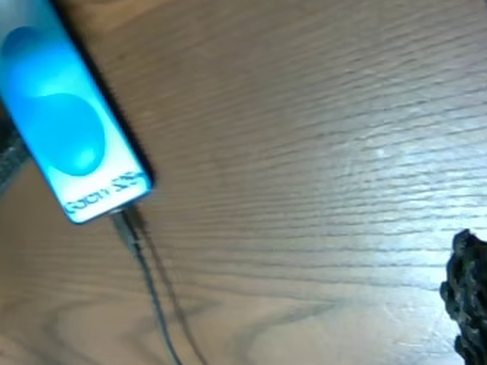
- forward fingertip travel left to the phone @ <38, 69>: 0.21m
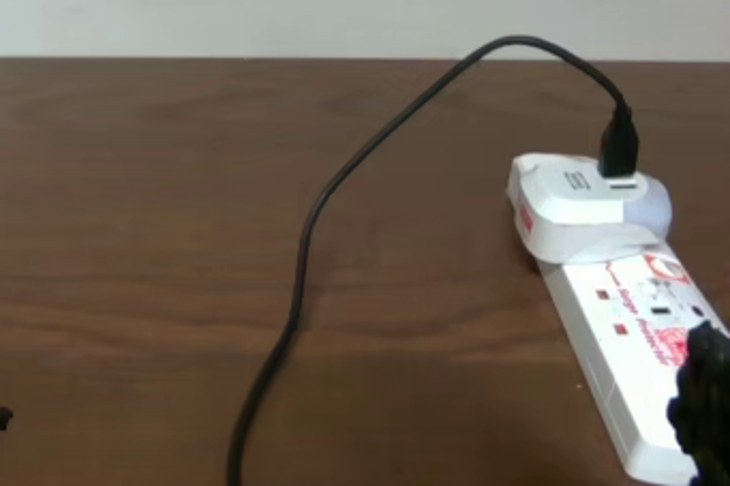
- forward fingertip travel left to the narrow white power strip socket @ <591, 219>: 0.22m
